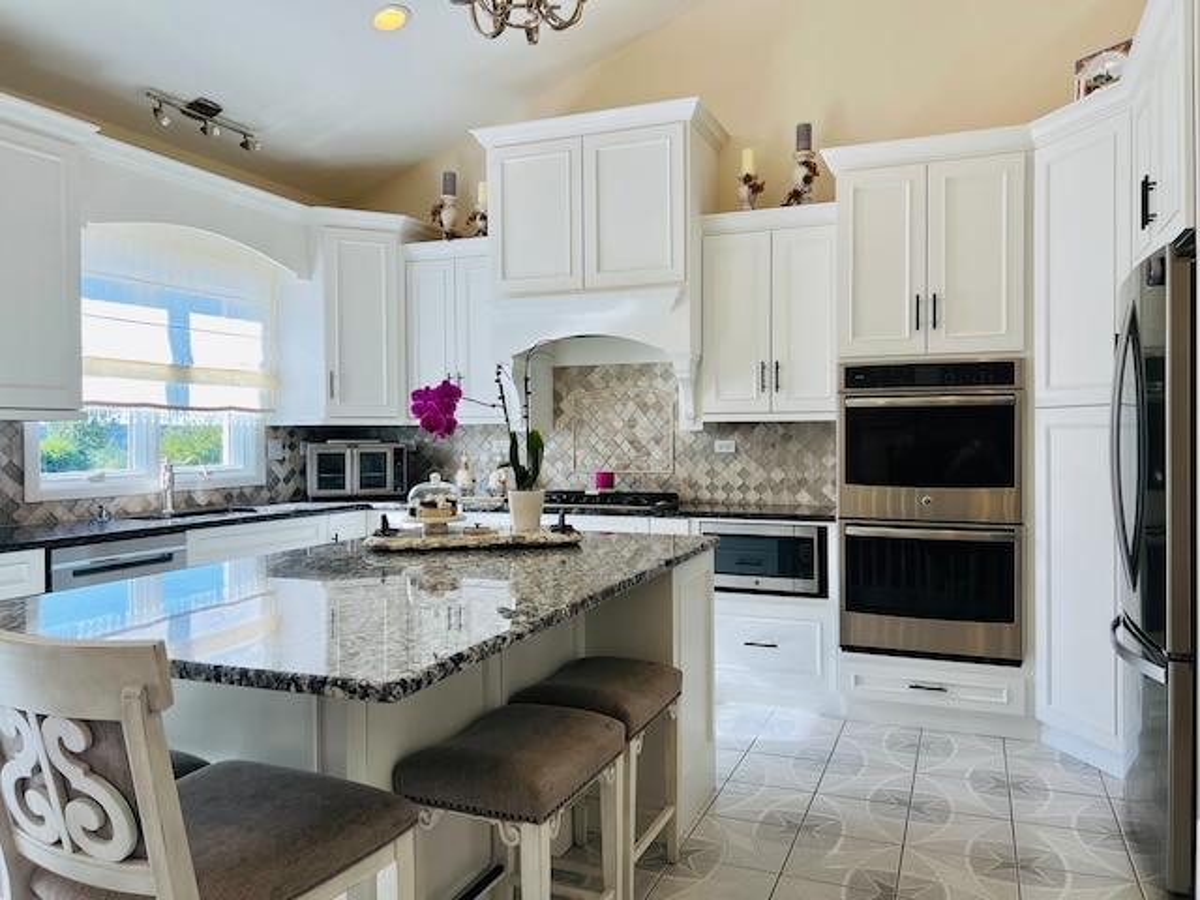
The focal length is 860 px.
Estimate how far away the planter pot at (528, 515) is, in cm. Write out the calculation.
Edge pixels: (526, 490), (526, 535)
Real span ≈ 13.8 cm
Apparent span = 535 − 490 = 45 px
Distance from the camera = focal length × real span / apparent span = 860 × 13.8 / 45 = 263.7 cm
